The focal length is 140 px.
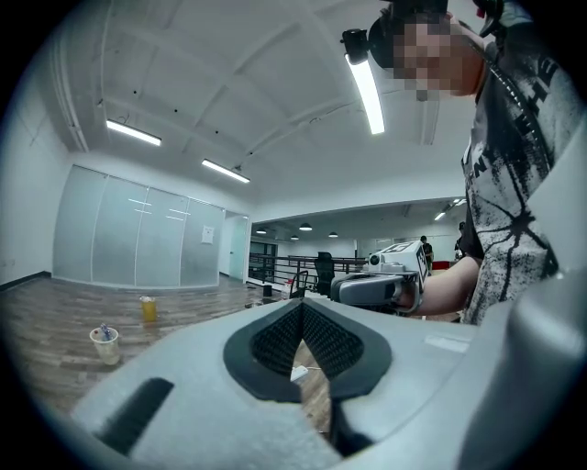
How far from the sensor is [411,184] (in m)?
2.120

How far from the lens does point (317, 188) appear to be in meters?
3.292

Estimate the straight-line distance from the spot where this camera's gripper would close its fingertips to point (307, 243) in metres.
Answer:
5.278

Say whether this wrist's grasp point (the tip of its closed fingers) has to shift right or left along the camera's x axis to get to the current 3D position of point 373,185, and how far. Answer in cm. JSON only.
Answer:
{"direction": "right", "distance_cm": 155.8}

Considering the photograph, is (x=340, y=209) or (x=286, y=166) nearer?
(x=340, y=209)

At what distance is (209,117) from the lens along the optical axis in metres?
2.069

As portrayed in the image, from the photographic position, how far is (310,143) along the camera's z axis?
9.413 feet

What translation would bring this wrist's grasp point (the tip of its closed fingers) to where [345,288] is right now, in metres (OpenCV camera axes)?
(0.045, 0.009, 0.030)

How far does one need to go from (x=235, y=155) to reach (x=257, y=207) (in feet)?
5.944

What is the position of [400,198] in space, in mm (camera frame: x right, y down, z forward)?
(1951, -620, 2229)

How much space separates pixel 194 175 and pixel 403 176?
4.926m

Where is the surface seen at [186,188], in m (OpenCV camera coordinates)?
(-2.840, -1.107, 2.935)

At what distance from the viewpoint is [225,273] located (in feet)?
15.920

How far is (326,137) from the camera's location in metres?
2.644

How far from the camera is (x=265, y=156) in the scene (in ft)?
10.932

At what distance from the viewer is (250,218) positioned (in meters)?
4.567

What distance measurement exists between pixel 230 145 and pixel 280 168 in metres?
1.459

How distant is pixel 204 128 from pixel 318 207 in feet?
10.511

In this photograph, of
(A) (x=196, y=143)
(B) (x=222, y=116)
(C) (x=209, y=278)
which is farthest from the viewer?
(C) (x=209, y=278)

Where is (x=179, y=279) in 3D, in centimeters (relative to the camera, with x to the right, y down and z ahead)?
(-285.2, 116.6, 266.8)

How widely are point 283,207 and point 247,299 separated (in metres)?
2.545

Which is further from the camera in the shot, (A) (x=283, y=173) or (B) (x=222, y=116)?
(A) (x=283, y=173)

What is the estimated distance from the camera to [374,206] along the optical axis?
2.540 metres

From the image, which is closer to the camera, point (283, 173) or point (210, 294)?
point (210, 294)

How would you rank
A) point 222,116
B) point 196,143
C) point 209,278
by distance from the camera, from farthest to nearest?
point 209,278 > point 196,143 > point 222,116

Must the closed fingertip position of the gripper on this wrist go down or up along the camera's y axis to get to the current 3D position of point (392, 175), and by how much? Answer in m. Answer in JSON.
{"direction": "up", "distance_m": 1.168}

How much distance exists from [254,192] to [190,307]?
12.856 feet
